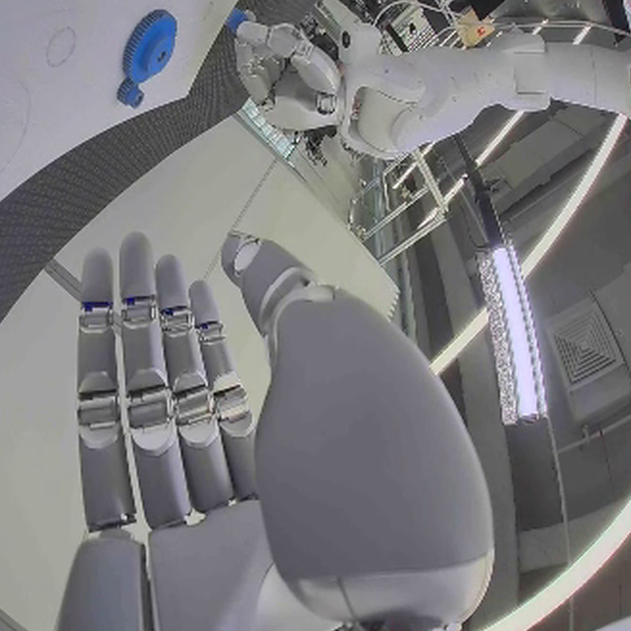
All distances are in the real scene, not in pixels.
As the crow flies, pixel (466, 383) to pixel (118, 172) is 118.6 in.
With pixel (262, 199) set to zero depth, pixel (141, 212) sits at -13.1 in.
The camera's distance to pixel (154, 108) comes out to 10.9 in.
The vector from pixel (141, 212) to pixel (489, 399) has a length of 119.9 in.
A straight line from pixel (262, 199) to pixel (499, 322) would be 50.1 in long.
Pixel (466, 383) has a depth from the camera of 98.9 in.
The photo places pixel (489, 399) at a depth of 88.4 in.
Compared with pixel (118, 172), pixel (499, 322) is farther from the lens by 12.0 in.
